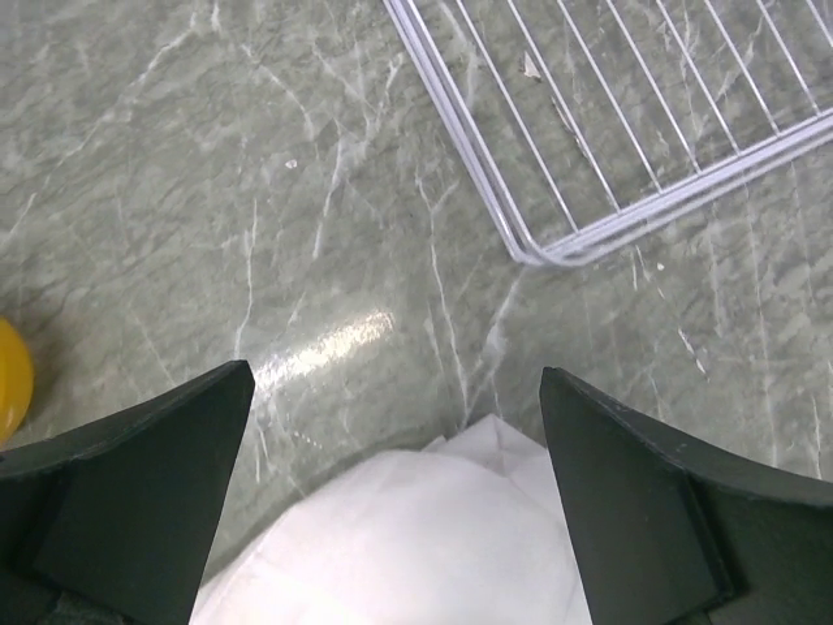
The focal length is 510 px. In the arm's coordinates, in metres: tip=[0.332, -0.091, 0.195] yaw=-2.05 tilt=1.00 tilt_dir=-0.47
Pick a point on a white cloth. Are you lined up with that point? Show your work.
White cloth: at (447, 533)
Where the gripper would land, going straight down: (407, 376)
Error right in the picture ≈ 0.024 m
Error up in the picture ≈ -0.085 m
Picture right, in the arm's axes = (cos(yaw), sin(yaw)) = (cos(-2.05), sin(-2.05)) = (-0.461, -0.887)
Picture up, in the arm's axes = (-sin(yaw), cos(yaw)) = (0.887, -0.461)
Move = error right × picture right + error up × picture up = 0.024 × (-0.461, -0.887) + (-0.085) × (0.887, -0.461) = (-0.086, 0.018) m
Target = tip + move = (0.332, -0.091) + (-0.086, 0.018) = (0.246, -0.073) m
Distance to move = √((-0.086)² + 0.018²) = 0.088 m
Lined up (within 0.02 m)? 0.088 ≥ 0.02, so no
